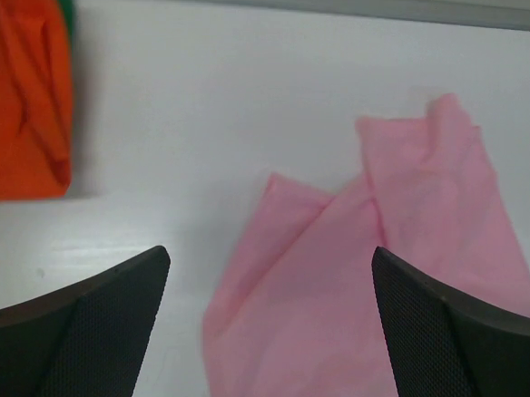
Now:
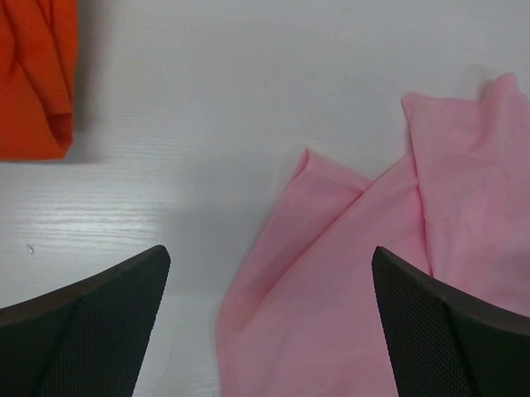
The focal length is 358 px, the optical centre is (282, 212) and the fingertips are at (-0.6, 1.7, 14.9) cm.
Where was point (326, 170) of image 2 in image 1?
[291, 189]
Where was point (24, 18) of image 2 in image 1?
[29, 89]
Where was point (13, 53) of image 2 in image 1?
[20, 118]
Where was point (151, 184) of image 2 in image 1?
[140, 211]
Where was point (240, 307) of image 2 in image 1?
[224, 311]
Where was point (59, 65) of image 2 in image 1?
[58, 121]
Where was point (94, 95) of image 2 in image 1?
[89, 141]
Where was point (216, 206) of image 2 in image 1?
[198, 226]
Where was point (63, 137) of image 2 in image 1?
[62, 178]
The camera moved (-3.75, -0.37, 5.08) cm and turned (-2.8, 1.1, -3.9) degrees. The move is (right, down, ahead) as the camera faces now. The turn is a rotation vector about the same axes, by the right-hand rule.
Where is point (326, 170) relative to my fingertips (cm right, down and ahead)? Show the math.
Same point in image 1: (291, 189)
Lens distortion: small
With the camera's turn undone = (291, 189) rotated by (2.8, -1.1, 3.9) degrees = (286, 172)
Parallax in x = 286 - 326 = -40 px
Pixels from centre = 286 - 282 = 4 px
Depth = (focal length × move right - pixels from centre × move ahead) / parallax = (358 × (-3.75) - 4 × 5.08) / (-40) = (-1342.5 - 20.32) / (-40) = -1362.82 / (-40) = 34.1 cm
Right of the camera = (x - centre x) × depth / focal length = (326 - 282) × 34.1 / 358 = 4.2 cm
Down from the camera = (y - centre y) × depth / focal length = (170 - 212) × 34.1 / 358 = -4.0 cm
From the fingertips = (right, down, depth) - fingertips = (4.2, -4.0, 34.1) - (-0.6, 1.7, 14.9) = (4.8, -5.7, 19.2) cm
Is that point where the fingertips would close? no
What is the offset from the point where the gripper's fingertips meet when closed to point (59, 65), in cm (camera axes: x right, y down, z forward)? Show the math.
Same point in image 1: (58, 121)
Lens distortion: small
With the camera's turn undone = (58, 121) rotated by (2.8, -1.1, 3.9) degrees = (52, 85)
Parallax in y = 85 - 65 = 20 px
Pixels from centre = 85 - 212 = -127 px
Depth = (focal length × move down - pixels from centre × move ahead) / parallax = (358 × (-0.37) - (-127) × 5.08) / 20 = (-132.46 - (-645.16)) / 20 = 512.7 / 20 = 25.6 cm
Right of the camera ≈ -16.2 cm
Down from the camera ≈ -10.7 cm
From the fingertips = (right, down, depth) - fingertips = (-16.2, -10.7, 25.6) - (-0.6, 1.7, 14.9) = (-15.6, -12.4, 10.7) cm
Is that point where the fingertips would close? no
